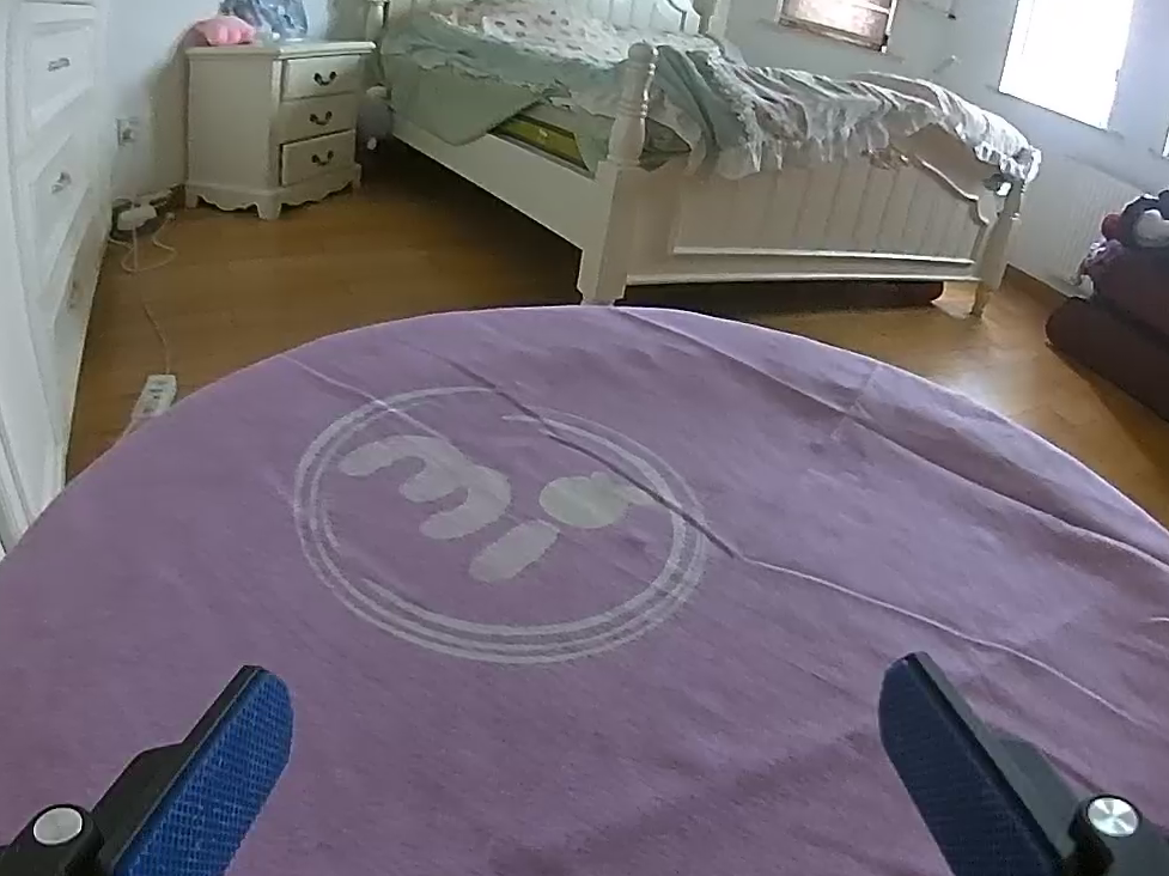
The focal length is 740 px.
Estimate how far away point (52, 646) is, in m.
0.185
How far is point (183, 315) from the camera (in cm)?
160.9
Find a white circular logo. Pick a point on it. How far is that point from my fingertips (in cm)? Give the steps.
Where the fingertips would meet: at (584, 661), depth ≈ 13.1 cm
White circular logo: at (479, 525), depth ≈ 27.0 cm
Forward = object depth − fingertip depth = 27.0 − 13.1 = 13.9 cm
Right of the fingertips ≈ -3.9 cm
Down from the fingertips ≈ -1.4 cm
Total distance = √(forward² + right² + down²) = √(13.9² + (-3.9)² + (-1.4)²) = 14.5 cm
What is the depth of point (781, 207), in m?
1.819
